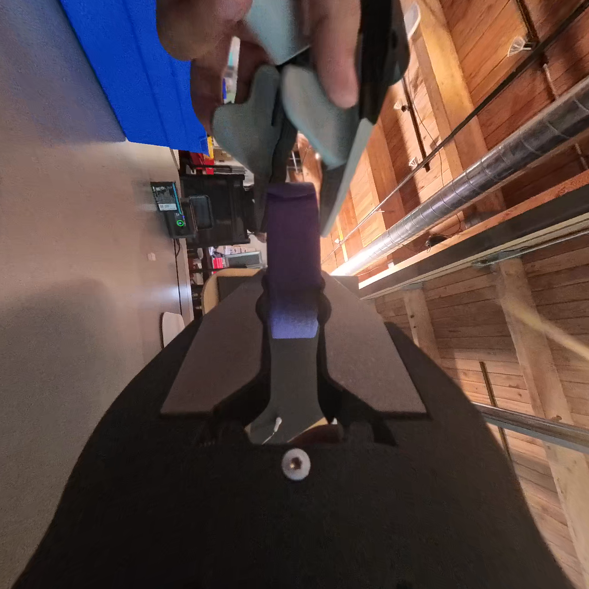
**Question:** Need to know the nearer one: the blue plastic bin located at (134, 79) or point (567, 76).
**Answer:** The blue plastic bin located at (134, 79).

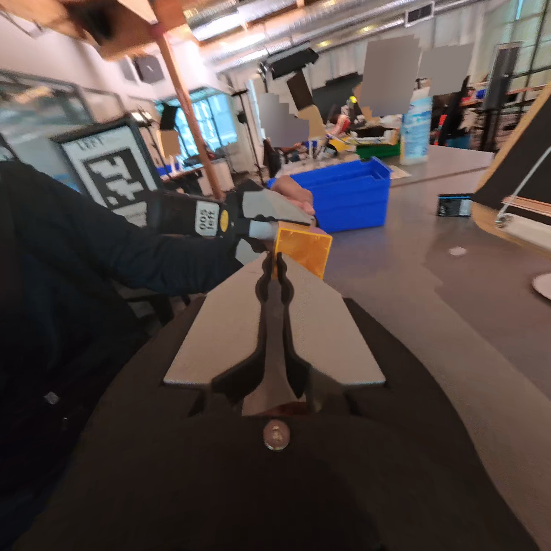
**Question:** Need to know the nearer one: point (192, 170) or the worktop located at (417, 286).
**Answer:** The worktop located at (417, 286).

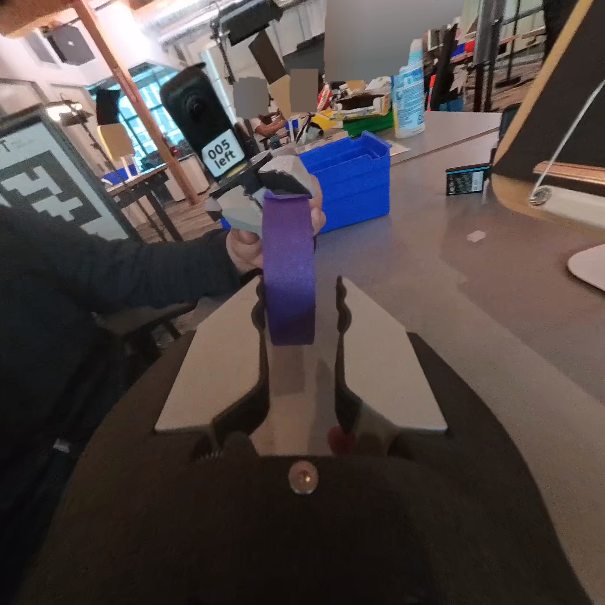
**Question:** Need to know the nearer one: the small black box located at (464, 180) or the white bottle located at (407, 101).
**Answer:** The small black box.

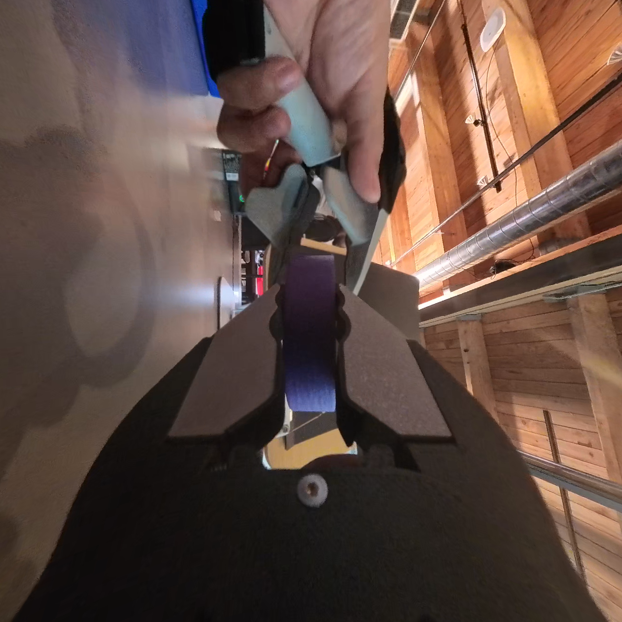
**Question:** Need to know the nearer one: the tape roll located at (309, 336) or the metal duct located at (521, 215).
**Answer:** The tape roll.

